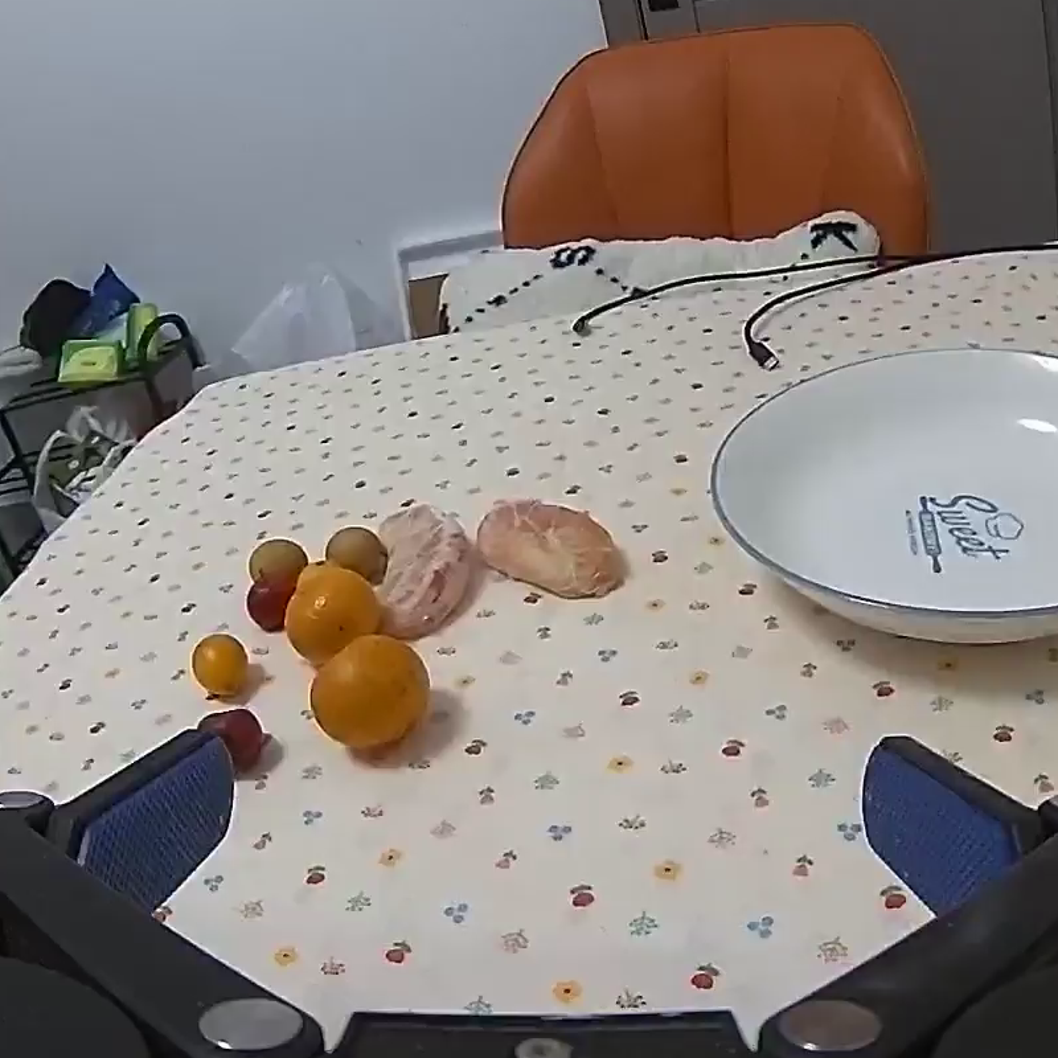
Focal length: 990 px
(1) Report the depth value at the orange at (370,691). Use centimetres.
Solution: I'd say 32.8 cm.
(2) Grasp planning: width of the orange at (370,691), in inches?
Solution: Close to 1.6 in.
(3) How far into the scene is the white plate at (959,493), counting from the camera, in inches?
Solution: 15.5 in.
